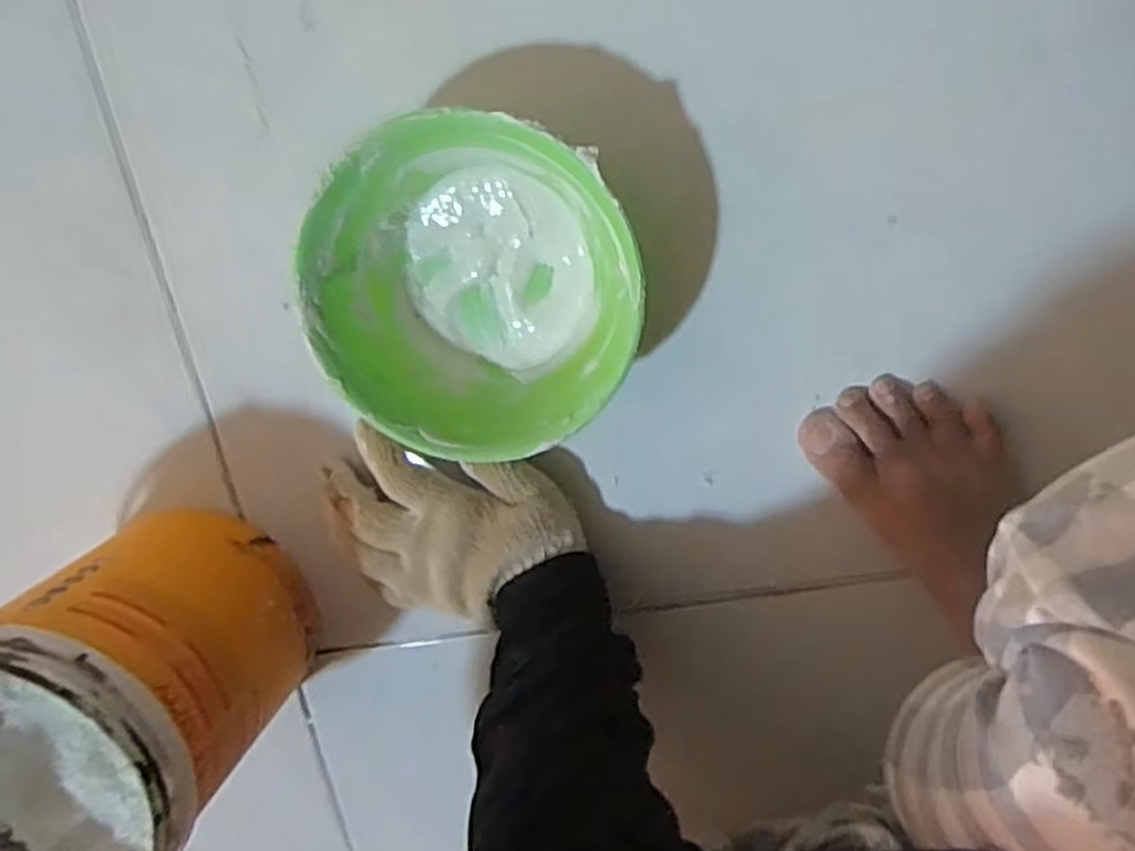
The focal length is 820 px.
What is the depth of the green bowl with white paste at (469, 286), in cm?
42.8
